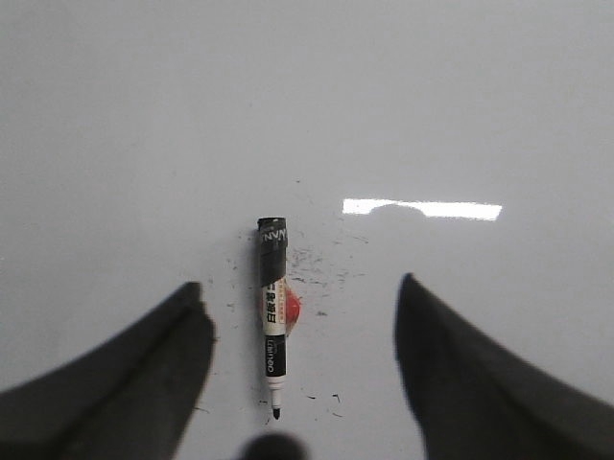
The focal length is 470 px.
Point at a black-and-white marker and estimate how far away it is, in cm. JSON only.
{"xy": [272, 307], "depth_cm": 32.4}
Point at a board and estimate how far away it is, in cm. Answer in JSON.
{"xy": [115, 115], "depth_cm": 35.3}
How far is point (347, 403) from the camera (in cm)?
34.8
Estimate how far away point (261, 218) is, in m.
0.337
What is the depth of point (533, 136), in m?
0.355
